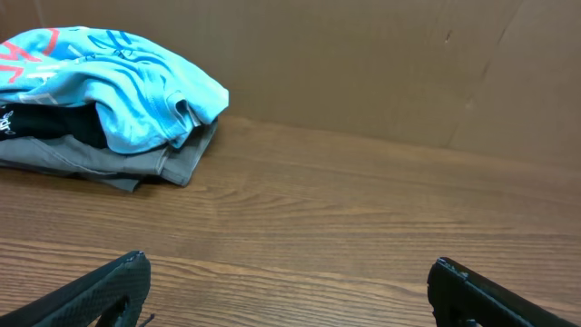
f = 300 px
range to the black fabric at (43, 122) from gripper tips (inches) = 15.0
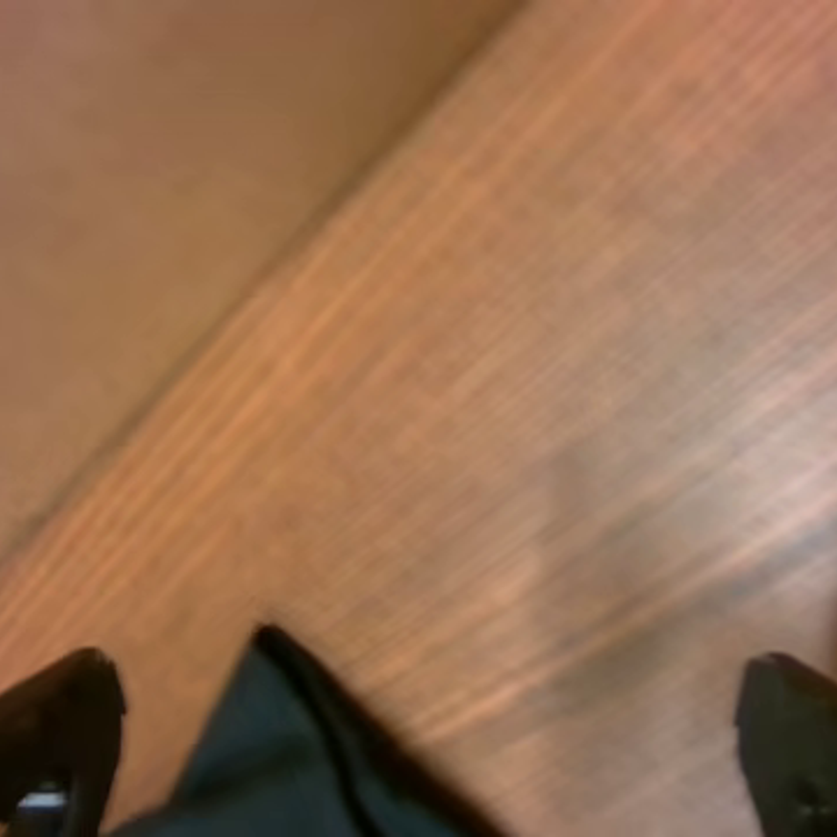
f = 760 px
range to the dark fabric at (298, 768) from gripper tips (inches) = 6.6
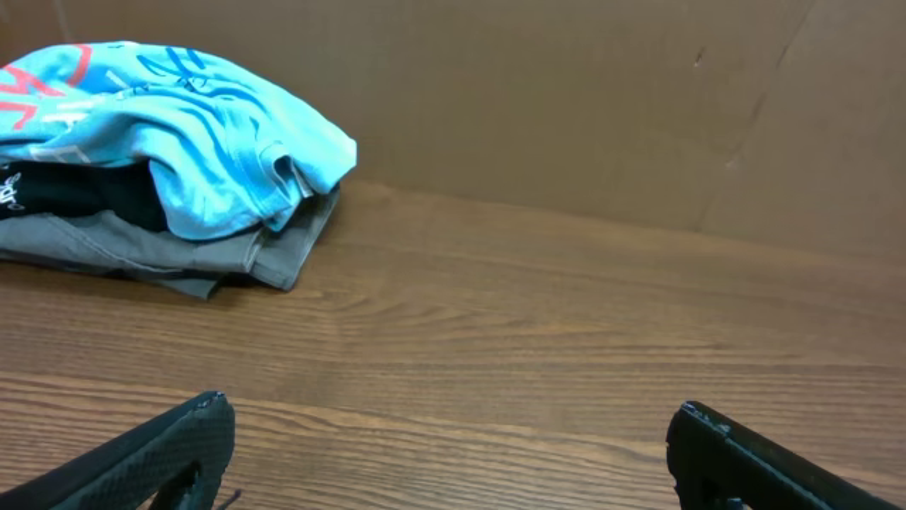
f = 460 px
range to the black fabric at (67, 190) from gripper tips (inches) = 15.0
